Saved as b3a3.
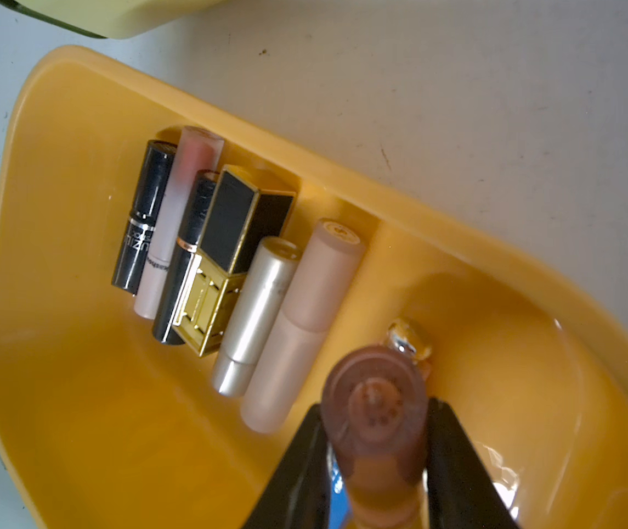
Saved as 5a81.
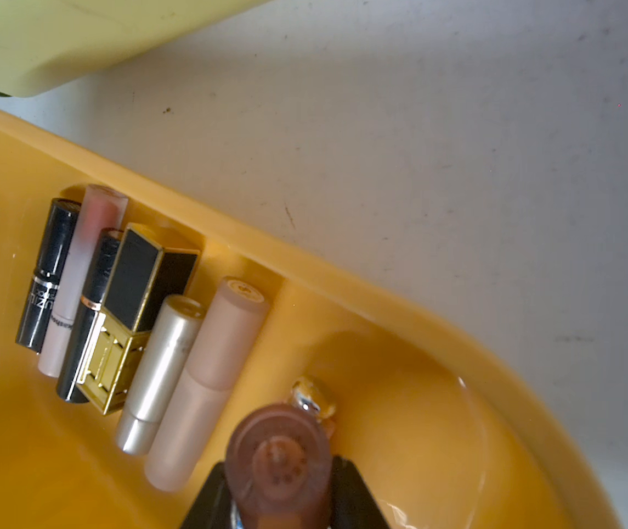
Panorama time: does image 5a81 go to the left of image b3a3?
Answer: no
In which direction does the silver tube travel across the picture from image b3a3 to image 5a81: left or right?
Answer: left
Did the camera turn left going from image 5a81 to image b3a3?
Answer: yes
